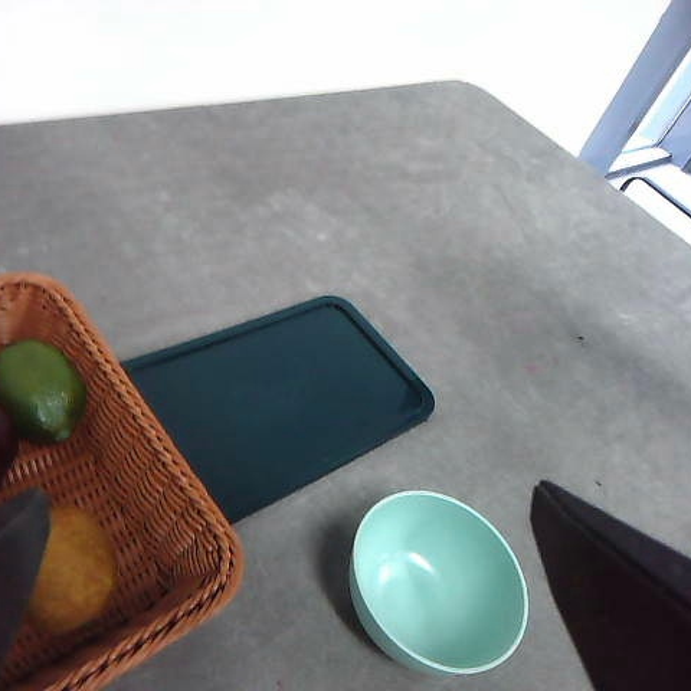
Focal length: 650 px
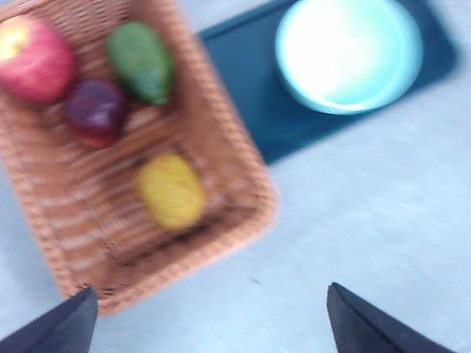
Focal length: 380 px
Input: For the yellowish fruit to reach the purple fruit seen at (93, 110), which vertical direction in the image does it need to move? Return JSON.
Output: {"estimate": "up"}
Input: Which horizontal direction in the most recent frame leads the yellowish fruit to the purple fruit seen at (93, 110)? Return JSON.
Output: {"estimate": "left"}
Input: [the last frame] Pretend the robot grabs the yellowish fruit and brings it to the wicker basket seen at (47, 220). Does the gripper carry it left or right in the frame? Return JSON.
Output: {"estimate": "left"}
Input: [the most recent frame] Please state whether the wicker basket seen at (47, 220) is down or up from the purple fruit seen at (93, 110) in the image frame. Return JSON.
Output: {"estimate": "down"}
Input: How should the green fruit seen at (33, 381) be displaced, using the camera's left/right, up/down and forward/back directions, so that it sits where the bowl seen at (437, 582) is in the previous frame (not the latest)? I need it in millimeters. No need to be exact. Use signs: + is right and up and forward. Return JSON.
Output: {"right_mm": 277, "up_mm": -148, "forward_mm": 43}
